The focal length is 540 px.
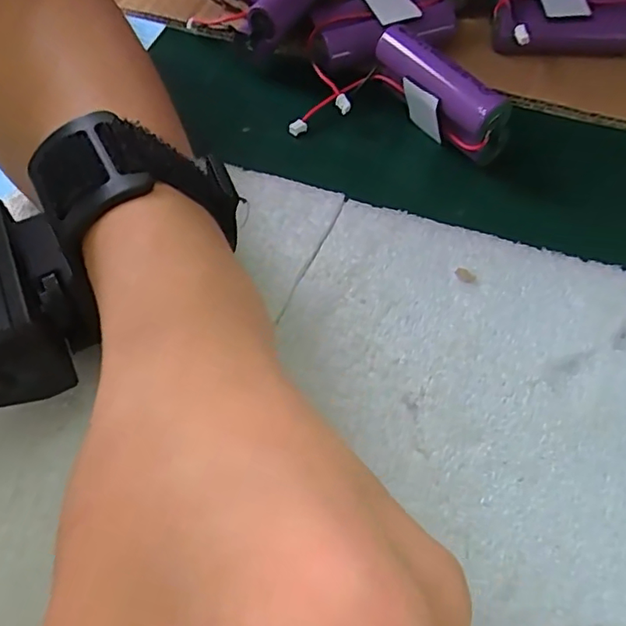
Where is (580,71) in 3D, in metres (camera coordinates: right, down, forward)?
(0.134, -0.121, 0.270)

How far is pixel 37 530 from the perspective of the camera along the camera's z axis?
16.1 centimetres

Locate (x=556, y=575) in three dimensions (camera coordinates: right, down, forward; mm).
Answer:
(69, 74, 152)

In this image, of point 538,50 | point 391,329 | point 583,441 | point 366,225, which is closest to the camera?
point 583,441

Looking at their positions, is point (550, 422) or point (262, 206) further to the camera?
point (262, 206)

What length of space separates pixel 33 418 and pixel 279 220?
113 mm

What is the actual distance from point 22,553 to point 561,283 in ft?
0.651

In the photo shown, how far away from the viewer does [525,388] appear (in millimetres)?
177

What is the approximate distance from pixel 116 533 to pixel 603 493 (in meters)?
0.139

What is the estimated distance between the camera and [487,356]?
18.3 centimetres

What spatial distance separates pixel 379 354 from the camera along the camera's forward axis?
18.7cm

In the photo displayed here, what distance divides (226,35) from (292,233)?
0.142 metres

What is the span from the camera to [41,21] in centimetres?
20.0

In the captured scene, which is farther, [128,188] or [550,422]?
[550,422]

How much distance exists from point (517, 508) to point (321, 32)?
0.221 m

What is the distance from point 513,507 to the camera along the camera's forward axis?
0.528 feet

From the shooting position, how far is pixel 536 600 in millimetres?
149

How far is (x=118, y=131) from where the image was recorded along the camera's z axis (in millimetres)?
154

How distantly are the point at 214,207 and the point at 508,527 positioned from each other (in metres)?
0.131

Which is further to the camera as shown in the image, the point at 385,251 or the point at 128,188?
the point at 385,251

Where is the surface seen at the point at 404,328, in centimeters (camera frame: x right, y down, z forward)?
(3.2, 0.6, 19.0)

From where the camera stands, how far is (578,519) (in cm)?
15.8

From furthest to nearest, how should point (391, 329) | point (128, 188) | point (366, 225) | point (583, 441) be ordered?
point (366, 225)
point (391, 329)
point (583, 441)
point (128, 188)
